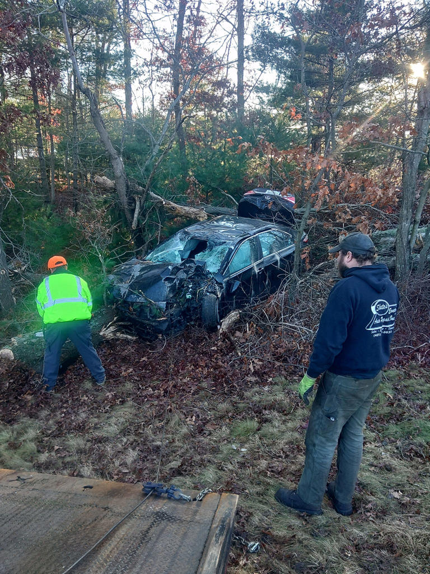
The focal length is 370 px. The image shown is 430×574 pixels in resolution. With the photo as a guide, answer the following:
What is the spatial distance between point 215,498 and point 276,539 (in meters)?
0.90

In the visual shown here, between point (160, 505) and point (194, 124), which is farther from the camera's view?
point (194, 124)

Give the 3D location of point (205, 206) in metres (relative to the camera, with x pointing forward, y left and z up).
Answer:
(9.86, 0.26, 2.14)

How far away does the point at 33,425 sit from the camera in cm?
432

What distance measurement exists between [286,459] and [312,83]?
13.8 metres

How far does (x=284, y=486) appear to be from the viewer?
330cm

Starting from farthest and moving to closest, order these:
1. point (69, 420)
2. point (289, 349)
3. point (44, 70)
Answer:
1. point (44, 70)
2. point (289, 349)
3. point (69, 420)

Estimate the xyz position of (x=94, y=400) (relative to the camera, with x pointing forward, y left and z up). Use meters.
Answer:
(4.81, 1.56, -1.47)

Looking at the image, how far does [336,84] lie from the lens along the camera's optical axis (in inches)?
452

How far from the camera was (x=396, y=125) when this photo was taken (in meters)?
6.19

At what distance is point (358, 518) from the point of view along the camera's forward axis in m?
2.96

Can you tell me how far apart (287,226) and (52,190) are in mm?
7367

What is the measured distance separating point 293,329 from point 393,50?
314 inches

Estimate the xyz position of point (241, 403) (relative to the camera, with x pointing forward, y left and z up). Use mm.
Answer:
(4668, -328, -1469)

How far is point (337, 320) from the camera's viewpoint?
258cm

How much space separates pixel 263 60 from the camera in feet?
44.4

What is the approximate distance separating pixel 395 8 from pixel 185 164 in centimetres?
608

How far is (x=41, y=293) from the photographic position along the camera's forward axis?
16.0ft

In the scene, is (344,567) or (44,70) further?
(44,70)

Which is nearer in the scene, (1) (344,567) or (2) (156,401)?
(1) (344,567)

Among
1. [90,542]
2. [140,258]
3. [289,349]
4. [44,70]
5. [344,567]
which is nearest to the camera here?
[90,542]

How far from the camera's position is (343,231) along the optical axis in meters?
7.78

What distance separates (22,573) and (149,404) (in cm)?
299
